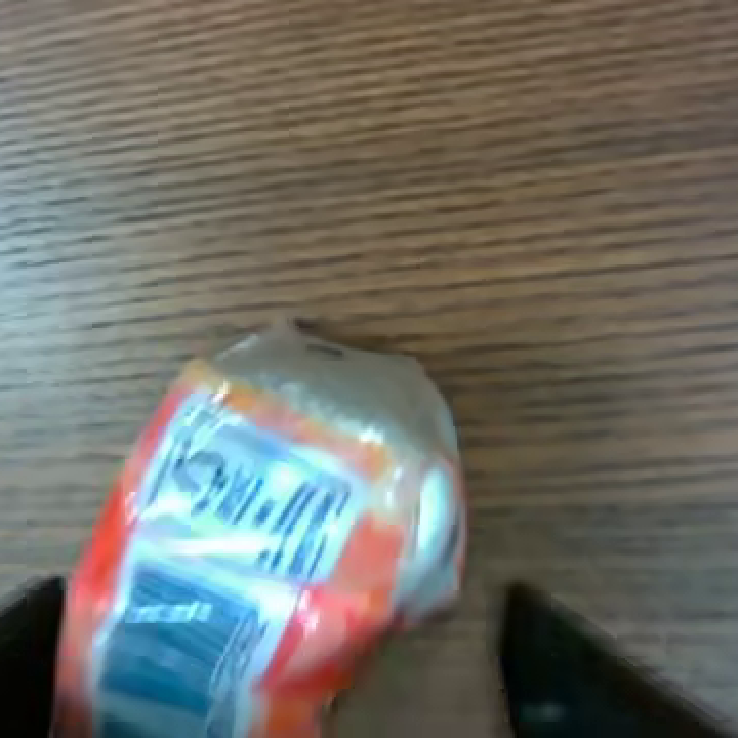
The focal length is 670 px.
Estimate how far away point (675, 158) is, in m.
0.097
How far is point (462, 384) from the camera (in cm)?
10.5
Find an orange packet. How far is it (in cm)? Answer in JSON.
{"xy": [277, 525], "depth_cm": 5.8}
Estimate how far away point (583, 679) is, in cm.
6.9
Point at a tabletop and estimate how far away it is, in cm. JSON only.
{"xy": [659, 187], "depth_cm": 9.7}
